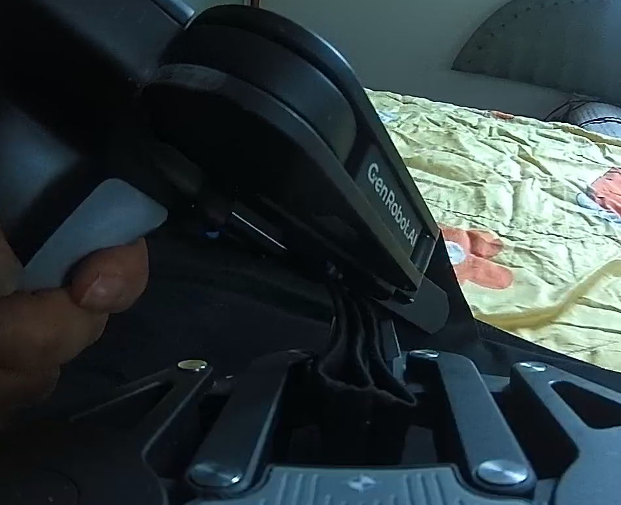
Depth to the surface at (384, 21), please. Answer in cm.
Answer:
It's 145.0 centimeters away.
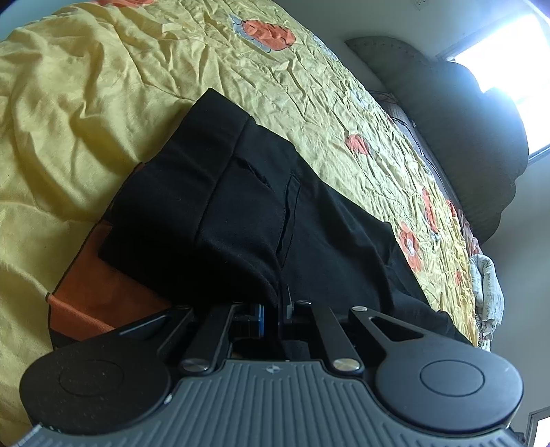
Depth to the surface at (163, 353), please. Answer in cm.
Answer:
It's 6.4 centimeters away.
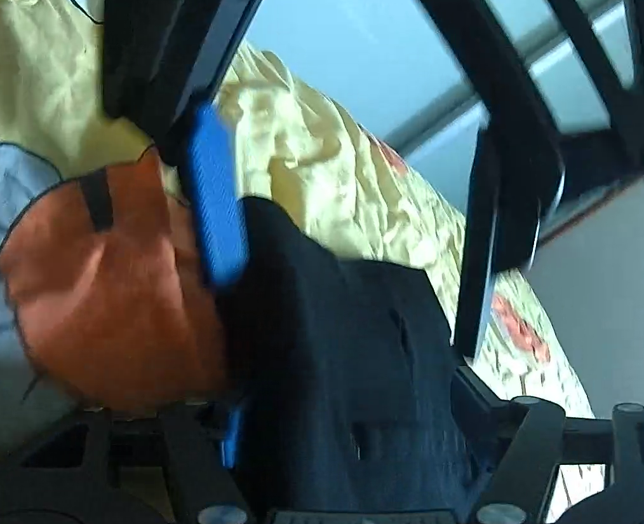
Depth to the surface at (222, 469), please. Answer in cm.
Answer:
It's 7.0 centimeters away.
